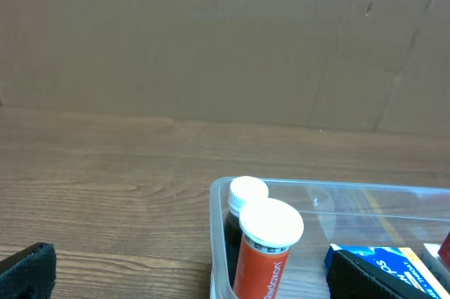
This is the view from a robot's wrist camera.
Operator: In the image from the wrist camera, what shift lines the gripper up on the blue box located at x=402, y=269 in mm?
Robot: Right by 193 millimetres / down by 132 millimetres
Operator: What forward advance puts the fingertips level with the orange bottle located at x=264, y=255 in mm?
Robot: 40 millimetres
Operator: Sideways distance, fingertips to the orange bottle located at x=264, y=255 in mm?
Robot: Right by 39 millimetres
